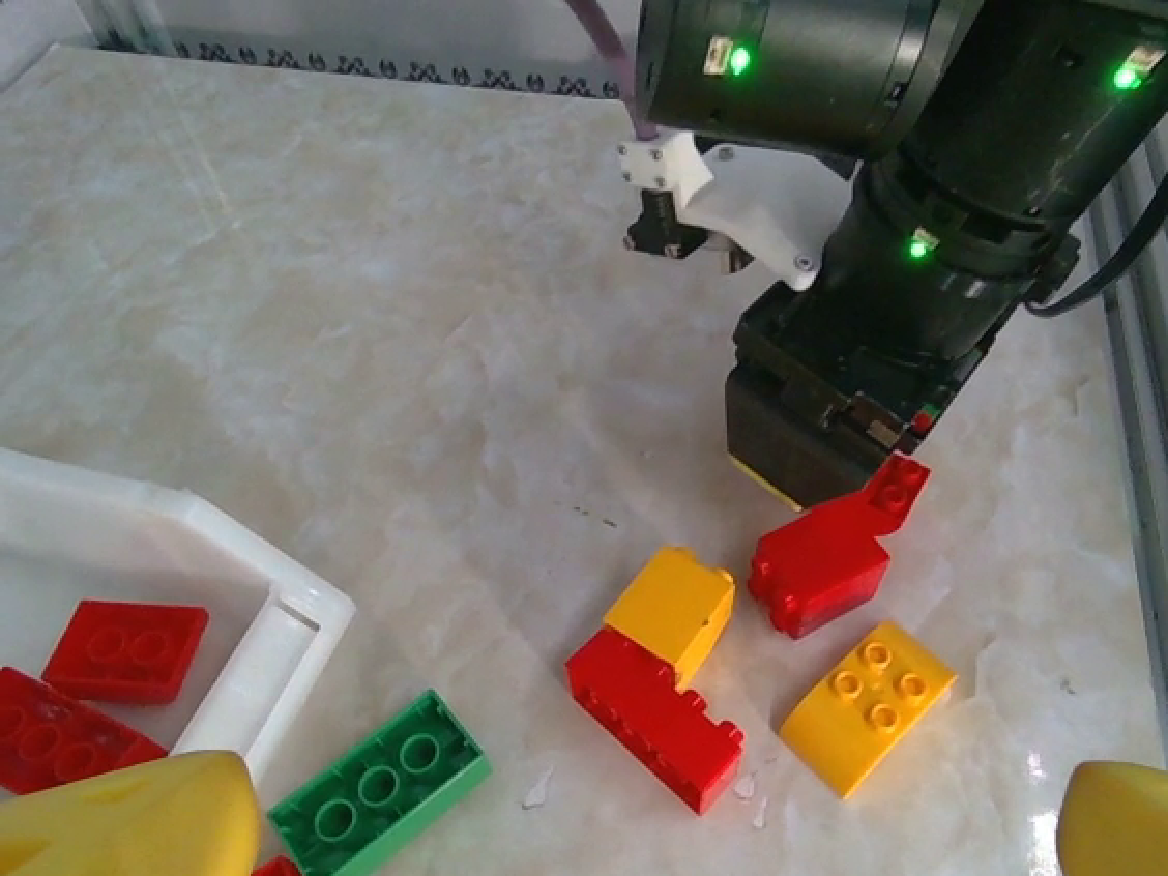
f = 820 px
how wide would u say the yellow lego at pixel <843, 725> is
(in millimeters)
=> 30 millimeters
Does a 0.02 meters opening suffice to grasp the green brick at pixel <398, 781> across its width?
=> no
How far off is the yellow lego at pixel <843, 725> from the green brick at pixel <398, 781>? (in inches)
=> 5.9 inches
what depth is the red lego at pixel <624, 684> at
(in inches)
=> 10.8 inches
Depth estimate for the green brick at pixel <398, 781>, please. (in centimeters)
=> 26.6 centimeters
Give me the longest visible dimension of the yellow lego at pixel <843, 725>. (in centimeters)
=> 5.9 centimeters
